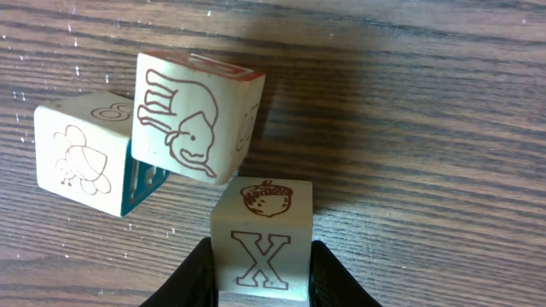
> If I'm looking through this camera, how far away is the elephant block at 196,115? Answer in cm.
7.2 centimetres.
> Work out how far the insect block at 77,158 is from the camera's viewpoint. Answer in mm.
84 millimetres.
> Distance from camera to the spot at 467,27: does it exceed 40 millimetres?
Yes.
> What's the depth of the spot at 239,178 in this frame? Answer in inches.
4.2 inches.
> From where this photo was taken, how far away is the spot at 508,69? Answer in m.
0.083 metres.
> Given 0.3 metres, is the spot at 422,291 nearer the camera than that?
Yes.
